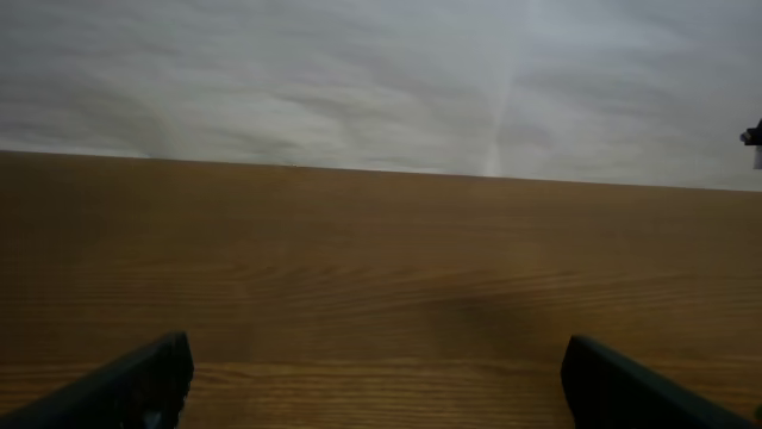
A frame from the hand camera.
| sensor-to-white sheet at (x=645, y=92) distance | 619 millimeters |
